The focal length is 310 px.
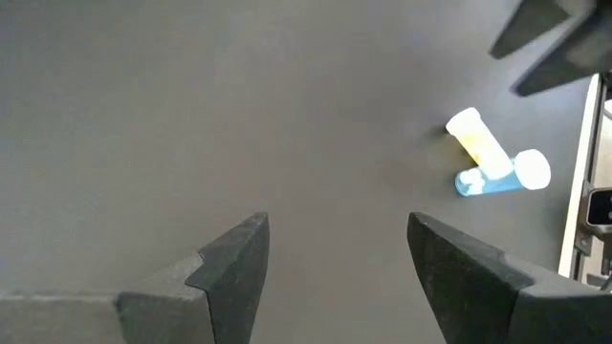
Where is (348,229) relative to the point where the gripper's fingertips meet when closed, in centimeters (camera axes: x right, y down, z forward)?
(1.8, 2.0, 11.1)

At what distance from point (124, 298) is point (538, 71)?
0.828ft

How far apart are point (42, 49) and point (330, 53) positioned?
0.605ft

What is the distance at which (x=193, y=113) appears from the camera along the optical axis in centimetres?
19.7

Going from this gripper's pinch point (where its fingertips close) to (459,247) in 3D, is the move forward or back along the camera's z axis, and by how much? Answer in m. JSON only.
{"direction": "back", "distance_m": 0.034}

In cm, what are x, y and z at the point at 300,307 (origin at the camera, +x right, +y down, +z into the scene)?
(-0.5, 8.5, 19.7)

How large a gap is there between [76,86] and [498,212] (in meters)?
0.334

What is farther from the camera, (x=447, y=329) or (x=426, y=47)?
(x=426, y=47)

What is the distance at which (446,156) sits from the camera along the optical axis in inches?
10.63

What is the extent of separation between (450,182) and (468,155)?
1.40 inches

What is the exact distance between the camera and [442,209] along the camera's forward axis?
25.6cm

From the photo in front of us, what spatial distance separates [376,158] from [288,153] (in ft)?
0.237

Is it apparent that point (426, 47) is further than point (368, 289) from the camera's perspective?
Yes

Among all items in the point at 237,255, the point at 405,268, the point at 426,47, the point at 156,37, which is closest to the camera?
the point at 237,255

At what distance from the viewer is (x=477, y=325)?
0.068 metres

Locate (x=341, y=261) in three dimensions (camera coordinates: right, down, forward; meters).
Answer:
(0.023, 0.060, 0.214)

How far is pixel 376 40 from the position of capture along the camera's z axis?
267 mm

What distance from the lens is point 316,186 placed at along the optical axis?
218 mm

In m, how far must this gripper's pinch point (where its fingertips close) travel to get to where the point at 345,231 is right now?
0.113

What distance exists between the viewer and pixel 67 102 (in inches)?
6.76

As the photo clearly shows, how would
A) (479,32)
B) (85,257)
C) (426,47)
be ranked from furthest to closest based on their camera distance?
(479,32), (426,47), (85,257)

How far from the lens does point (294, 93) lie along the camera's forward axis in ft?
0.743

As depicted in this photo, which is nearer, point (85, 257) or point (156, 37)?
point (85, 257)

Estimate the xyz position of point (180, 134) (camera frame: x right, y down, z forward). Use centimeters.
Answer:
(-7.9, -2.5, 19.1)

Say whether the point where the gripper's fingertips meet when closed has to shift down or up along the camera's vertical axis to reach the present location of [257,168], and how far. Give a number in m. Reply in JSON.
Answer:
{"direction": "up", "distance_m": 0.023}

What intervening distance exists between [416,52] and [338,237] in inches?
7.36

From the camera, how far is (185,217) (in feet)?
0.599
